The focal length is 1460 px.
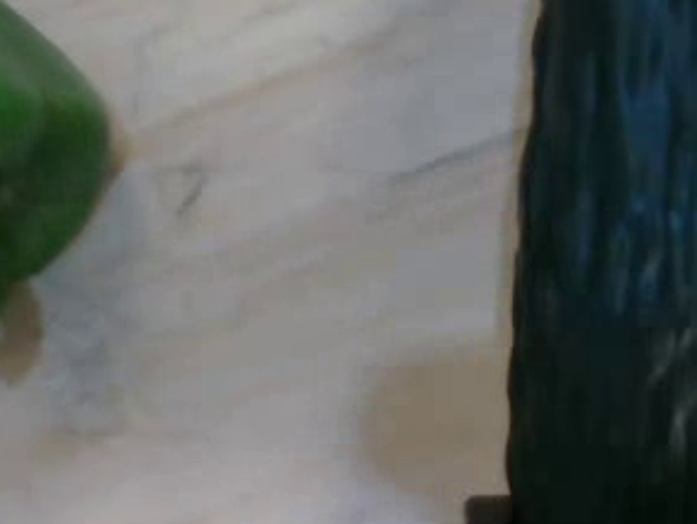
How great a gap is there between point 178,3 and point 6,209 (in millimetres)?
52

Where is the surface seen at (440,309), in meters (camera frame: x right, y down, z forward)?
(0.016, 0.008, 0.257)

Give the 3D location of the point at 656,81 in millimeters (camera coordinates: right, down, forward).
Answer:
(31, -18, 150)

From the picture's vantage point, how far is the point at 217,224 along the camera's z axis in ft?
0.863

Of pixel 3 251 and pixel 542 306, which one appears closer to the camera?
pixel 542 306

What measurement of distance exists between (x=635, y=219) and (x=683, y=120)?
0.44 inches

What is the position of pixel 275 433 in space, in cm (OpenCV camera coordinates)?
(-1.3, 3.1, 26.3)

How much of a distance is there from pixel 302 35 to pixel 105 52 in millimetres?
36

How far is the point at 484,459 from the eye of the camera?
0.257m

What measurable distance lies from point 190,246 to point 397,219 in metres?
0.038

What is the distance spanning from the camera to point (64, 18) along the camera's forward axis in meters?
0.266

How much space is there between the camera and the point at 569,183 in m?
0.154

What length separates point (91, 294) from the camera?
10.54 inches

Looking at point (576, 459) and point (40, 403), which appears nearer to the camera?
point (576, 459)

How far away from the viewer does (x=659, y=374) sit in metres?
0.154

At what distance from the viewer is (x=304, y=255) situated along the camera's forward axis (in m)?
0.261

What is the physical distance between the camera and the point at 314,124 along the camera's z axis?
10.21 inches

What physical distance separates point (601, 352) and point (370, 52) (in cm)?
11.5

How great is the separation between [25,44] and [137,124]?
27 millimetres

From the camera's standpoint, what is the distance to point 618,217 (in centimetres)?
15.2

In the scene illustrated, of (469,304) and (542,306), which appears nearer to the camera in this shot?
(542,306)
